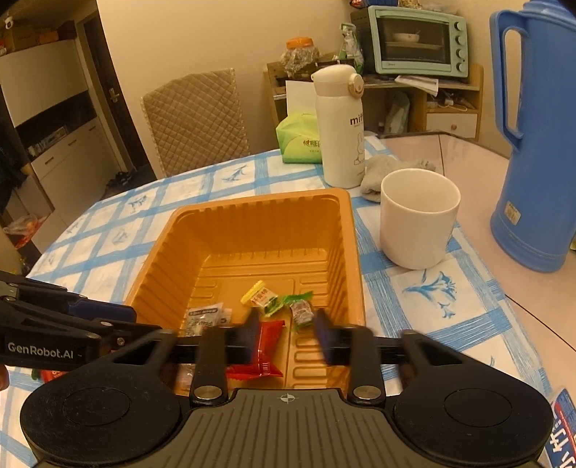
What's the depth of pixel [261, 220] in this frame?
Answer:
Somewhere near 31.5 centimetres.
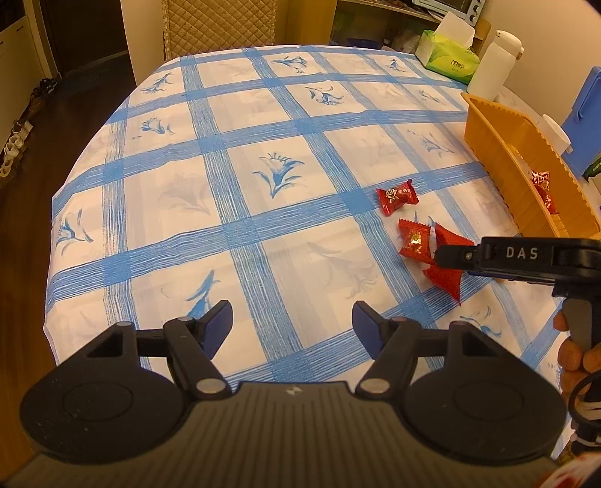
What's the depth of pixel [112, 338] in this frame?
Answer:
Somewhere near 7.6 centimetres.
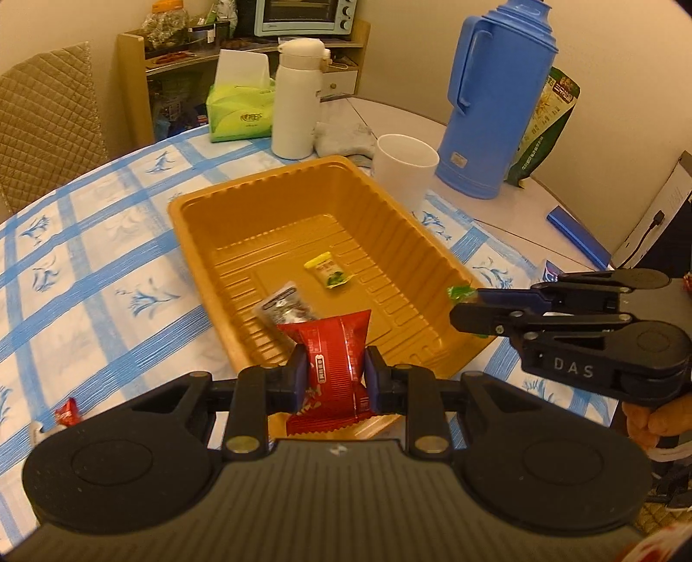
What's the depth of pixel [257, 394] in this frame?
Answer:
Somewhere near 8.2 centimetres.
